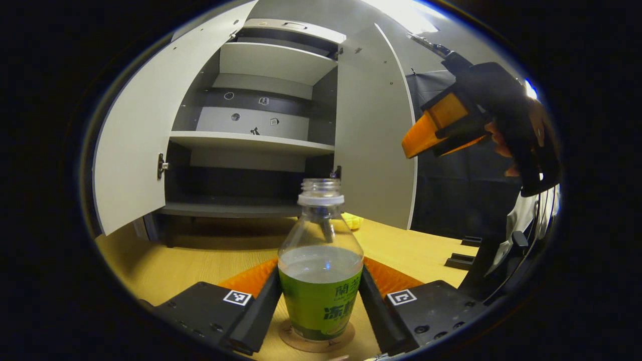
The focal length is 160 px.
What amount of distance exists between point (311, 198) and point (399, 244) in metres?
0.489

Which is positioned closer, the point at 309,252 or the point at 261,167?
the point at 309,252

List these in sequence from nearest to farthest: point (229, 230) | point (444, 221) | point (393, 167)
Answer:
point (393, 167)
point (229, 230)
point (444, 221)

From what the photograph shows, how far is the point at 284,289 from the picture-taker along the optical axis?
10.0 cm

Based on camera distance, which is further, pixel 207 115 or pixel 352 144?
pixel 207 115

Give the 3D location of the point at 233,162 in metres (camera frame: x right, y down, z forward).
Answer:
(-0.342, -0.092, 0.566)

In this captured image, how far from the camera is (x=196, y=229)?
0.436m

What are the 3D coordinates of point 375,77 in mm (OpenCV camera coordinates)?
(142, -307, 309)

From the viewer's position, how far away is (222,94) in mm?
504

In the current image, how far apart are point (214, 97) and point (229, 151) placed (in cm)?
30.8

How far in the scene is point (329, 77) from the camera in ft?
1.811

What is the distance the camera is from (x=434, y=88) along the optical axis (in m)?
0.809

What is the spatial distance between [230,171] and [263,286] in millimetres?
591

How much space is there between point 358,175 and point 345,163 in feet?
0.219

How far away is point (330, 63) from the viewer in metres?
0.502

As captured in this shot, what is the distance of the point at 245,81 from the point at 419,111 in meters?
1.201

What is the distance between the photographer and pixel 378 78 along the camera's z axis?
11.84 inches

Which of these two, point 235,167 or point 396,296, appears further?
point 235,167

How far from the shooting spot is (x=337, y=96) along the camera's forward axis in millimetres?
458

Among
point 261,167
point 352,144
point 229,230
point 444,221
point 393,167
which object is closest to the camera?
point 393,167

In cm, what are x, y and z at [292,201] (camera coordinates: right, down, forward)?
(-10.0, 7.6, 58.2)

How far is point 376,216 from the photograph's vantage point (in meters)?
0.325

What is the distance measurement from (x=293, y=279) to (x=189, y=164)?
65.8 cm
